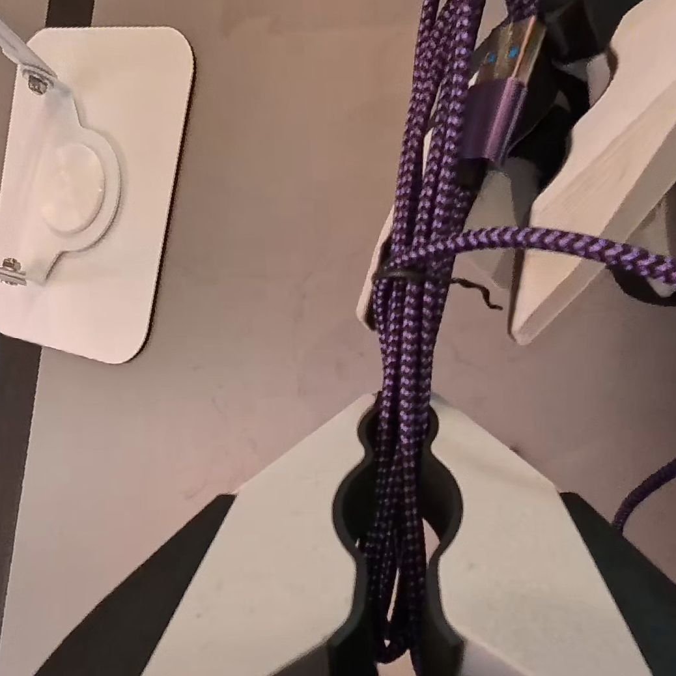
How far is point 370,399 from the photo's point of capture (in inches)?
4.86

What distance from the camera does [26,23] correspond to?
1.622 feet

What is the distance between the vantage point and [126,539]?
1.240 ft

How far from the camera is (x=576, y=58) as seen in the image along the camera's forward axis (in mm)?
176

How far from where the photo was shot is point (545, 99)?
6.73 inches

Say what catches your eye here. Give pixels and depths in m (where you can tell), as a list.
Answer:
- blue insert (509, 58): 0.124 m
- bundled purple braided cable (401, 337)
- clear bracket (86, 201)

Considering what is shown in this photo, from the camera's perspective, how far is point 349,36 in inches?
14.04

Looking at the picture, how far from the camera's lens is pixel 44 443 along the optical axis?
42.8 centimetres

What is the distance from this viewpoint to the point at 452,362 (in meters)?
0.291
